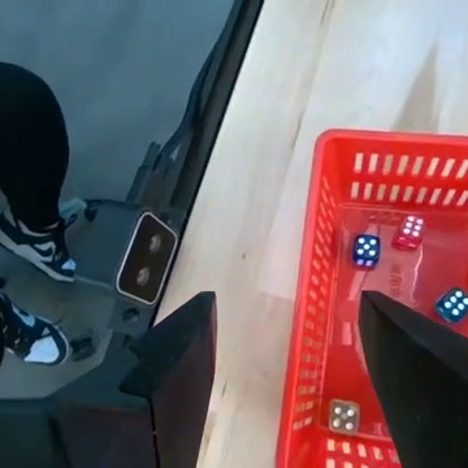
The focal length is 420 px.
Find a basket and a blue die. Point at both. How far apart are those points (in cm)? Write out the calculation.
Basket: pixel (441, 169), depth ≈ 20.6 cm
Blue die: pixel (363, 250), depth ≈ 22.3 cm
Gap in the image plane ≈ 5.2 cm
Depth gap = 22.3 - 20.6 = 1.7 cm
Straight-line distance = √(gap in the image plane² + depth gap²) = √(5.2² + 1.7²) = 5.5 cm
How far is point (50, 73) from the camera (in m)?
1.39
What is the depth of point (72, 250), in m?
1.15
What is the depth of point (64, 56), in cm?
140.6
